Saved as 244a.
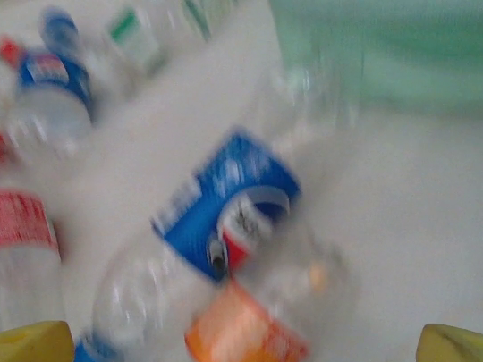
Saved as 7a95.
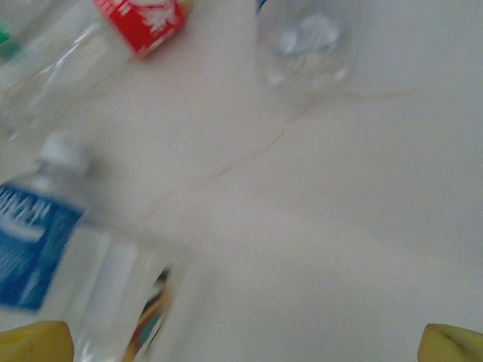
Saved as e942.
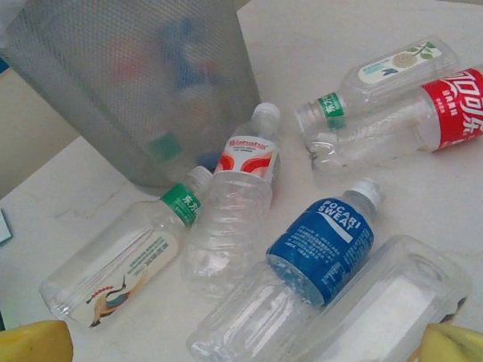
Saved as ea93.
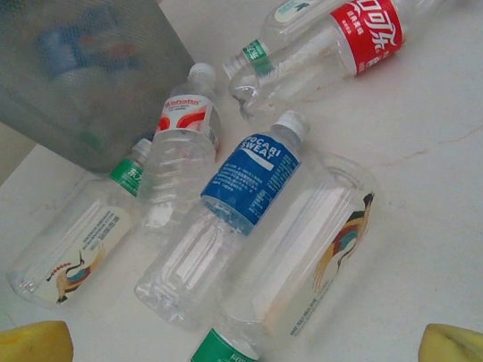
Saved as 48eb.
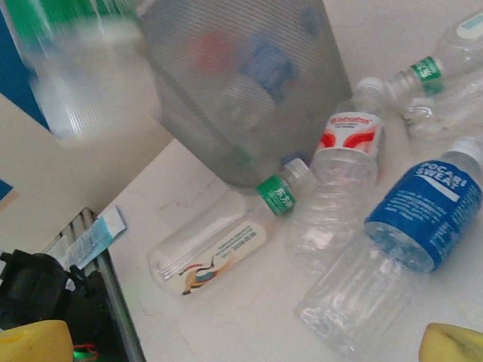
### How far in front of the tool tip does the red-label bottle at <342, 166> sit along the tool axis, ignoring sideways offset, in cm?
25.1

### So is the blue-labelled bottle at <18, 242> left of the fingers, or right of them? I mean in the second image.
left

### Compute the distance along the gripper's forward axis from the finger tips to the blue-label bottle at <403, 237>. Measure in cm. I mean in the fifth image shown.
15.2

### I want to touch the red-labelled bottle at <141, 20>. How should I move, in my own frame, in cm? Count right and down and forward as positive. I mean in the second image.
-6.9, -8.3, 19.3

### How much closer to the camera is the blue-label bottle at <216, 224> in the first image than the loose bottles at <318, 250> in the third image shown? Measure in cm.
7.1

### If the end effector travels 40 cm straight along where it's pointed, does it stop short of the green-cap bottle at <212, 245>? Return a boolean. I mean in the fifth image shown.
False

